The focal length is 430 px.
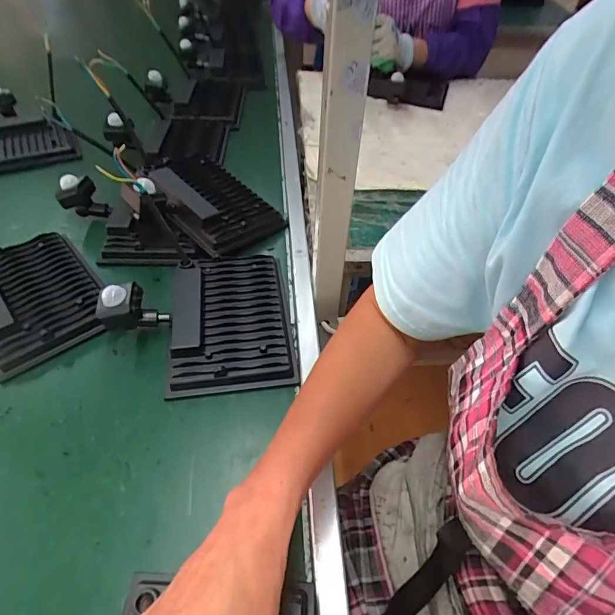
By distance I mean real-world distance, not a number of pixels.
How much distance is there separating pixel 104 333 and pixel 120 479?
6.34 inches

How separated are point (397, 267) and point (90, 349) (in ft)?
1.070

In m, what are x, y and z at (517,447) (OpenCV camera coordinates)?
(0.108, 0.072, 0.219)

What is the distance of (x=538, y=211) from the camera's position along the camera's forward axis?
20.7 centimetres

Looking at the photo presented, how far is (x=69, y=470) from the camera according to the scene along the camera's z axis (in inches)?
14.18

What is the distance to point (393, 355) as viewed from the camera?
0.359 meters

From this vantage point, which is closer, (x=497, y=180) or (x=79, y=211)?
(x=497, y=180)

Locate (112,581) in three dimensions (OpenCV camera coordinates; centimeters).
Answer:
(-14.1, 19.7, 30.7)

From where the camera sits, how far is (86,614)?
0.965 feet

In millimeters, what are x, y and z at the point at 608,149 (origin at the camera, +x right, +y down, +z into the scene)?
(130, -68, 184)

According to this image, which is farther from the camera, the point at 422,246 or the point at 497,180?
the point at 422,246

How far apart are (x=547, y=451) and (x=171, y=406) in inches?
12.35

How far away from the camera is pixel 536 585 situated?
211 mm

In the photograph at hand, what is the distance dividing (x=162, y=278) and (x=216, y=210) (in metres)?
0.108

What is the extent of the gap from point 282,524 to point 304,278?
336 millimetres

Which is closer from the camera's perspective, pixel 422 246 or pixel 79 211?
pixel 422 246

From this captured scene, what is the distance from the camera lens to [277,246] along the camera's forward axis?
0.568 m

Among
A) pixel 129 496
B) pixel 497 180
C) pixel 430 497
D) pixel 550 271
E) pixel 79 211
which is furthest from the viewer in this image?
pixel 79 211

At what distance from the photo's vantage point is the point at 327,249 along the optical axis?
0.436m

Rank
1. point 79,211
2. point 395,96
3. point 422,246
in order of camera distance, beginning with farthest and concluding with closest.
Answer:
point 395,96 > point 79,211 > point 422,246

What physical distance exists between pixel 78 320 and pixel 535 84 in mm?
442

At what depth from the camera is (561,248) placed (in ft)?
0.664

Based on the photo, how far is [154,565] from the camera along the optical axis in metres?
0.312
